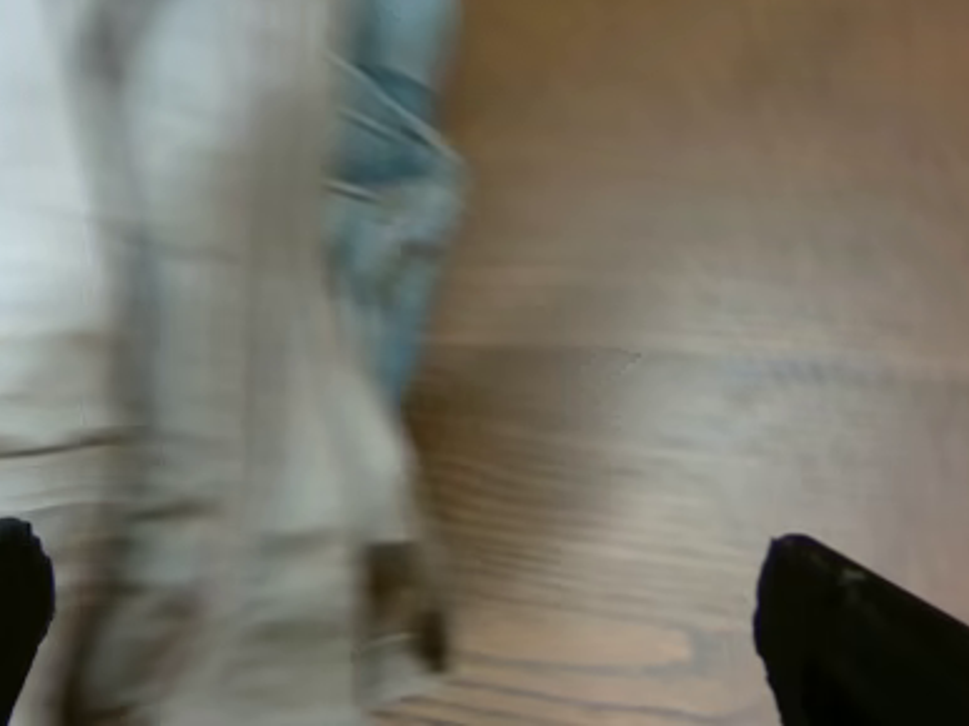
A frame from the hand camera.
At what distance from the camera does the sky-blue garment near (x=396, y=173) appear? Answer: 20.4cm.
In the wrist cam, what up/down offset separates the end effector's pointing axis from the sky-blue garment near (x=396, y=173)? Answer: Up 0.6cm.
